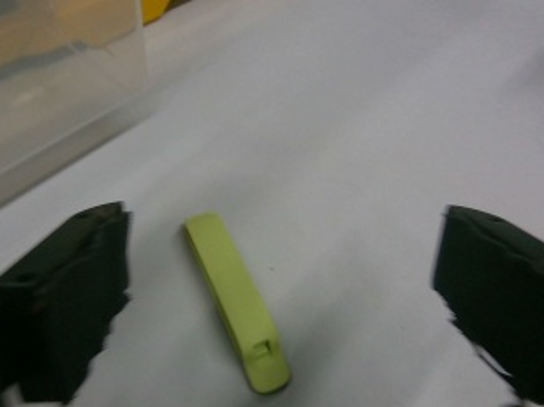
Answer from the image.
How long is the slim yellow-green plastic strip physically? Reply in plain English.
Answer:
Along its longest axis, the slim yellow-green plastic strip measures 6.5 centimetres.
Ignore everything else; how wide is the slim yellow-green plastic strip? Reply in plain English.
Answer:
Edge to edge, the slim yellow-green plastic strip spans 1.4 centimetres.
